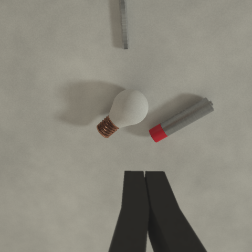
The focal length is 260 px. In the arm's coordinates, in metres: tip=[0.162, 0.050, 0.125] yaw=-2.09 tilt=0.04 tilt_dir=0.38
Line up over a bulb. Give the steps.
Bulb: pixel (124, 111)
Going straight down, the gripper lands at: (136, 121)
Offset right in the image ≈ -0.009 m
Offset up in the image ≈ 0.016 m
Image right, in the arm's axes = (cos(yaw), sin(yaw)) = (cos(-2.09), sin(-2.09)) = (-0.496, -0.868)
Image up, in the arm's axes = (-sin(yaw), cos(yaw)) = (0.868, -0.496)
Move = offset right * image right + offset up * image up = -0.009 * (-0.496, -0.868) + 0.016 * (0.868, -0.496) = (0.018, 0.000) m
New position = tip + move = (0.162, 0.050) + (0.018, 0.000) = (0.180, 0.050) m
Distance to move = sqrt(0.018^2 + 0.000^2) = 0.018 m
Lined up before the move (within 0.02 m)? 0.018 < 0.02, so yes
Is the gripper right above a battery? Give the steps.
Battery: pixel (181, 119)
Going straight down, the gripper lands at: (136, 121)
Offset right in the image ≈ 0.030 m
Offset up in the image ≈ 0.007 m
Image right, in the arm's axes = (cos(yaw), sin(yaw)) = (cos(-2.09), sin(-2.09)) = (-0.496, -0.868)
Image up, in the arm's axes = (-sin(yaw), cos(yaw)) = (0.868, -0.496)
Move = offset right * image right + offset up * image up = 0.030 * (-0.496, -0.868) + 0.007 * (0.868, -0.496) = (-0.009, -0.030) m
New position = tip + move = (0.162, 0.050) + (-0.009, -0.030) = (0.153, 0.020) m
Distance to move = sqrt((-0.009)^2 + (-0.030)^2) = 0.031 m
Lined up (within 0.02 m)? 0.031 >= 0.02, so no
